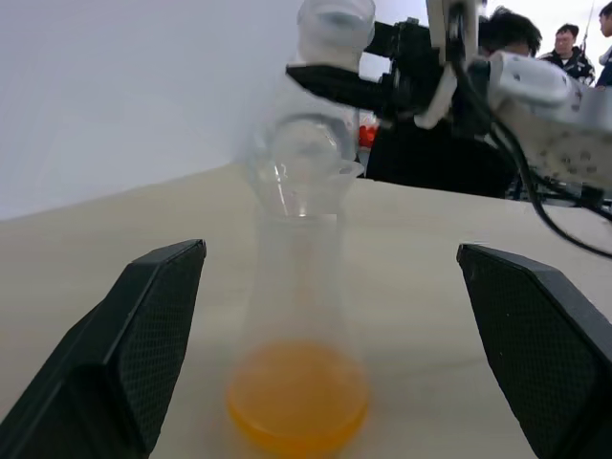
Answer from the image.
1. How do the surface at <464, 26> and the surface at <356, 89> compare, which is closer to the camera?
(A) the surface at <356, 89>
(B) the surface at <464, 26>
(B)
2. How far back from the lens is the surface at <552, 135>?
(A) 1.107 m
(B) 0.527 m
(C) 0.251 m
(C)
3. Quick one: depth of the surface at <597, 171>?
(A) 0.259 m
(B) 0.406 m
(A)
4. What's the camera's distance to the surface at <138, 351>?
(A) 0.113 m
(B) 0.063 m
(B)
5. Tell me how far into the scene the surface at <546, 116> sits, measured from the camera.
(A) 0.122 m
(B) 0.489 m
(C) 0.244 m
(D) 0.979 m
(C)
